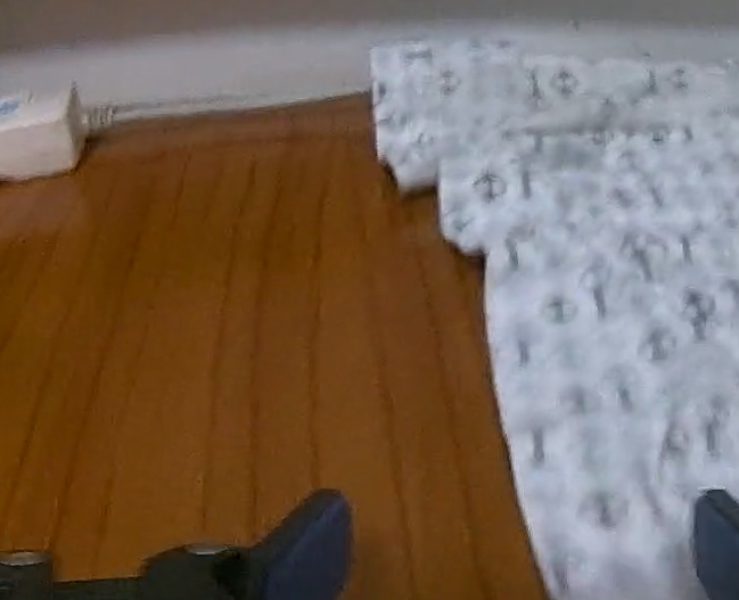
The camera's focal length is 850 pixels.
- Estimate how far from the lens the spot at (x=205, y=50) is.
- 42.6 cm
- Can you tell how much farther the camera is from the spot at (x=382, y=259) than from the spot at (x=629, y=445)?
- 8.9 cm
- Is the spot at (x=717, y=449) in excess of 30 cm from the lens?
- nope
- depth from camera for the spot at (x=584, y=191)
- 31.5 cm
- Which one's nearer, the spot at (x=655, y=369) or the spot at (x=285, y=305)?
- the spot at (x=655, y=369)
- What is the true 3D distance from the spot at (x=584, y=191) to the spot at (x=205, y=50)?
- 22.0 cm
